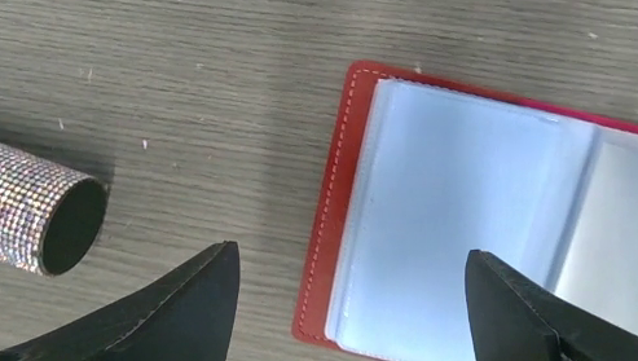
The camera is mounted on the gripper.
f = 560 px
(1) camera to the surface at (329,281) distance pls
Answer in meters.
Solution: approximately 0.202m
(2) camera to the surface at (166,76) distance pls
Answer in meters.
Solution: approximately 0.208m
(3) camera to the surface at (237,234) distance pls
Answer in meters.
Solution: approximately 0.213m
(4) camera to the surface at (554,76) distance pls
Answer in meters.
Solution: approximately 0.179m
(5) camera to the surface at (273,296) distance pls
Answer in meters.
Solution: approximately 0.214m
